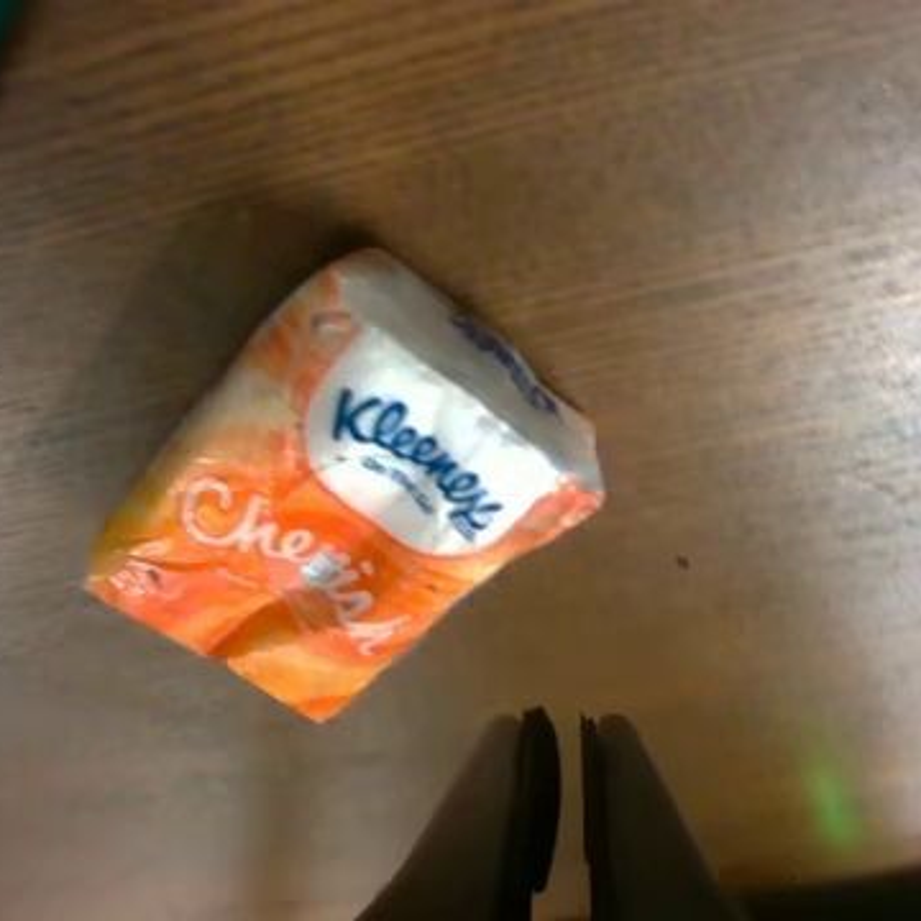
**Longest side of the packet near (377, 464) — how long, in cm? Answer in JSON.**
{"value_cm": 7.2}

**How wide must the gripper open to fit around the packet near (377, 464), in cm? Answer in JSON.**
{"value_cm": 4.9}

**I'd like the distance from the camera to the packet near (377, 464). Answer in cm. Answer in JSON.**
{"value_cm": 11.9}

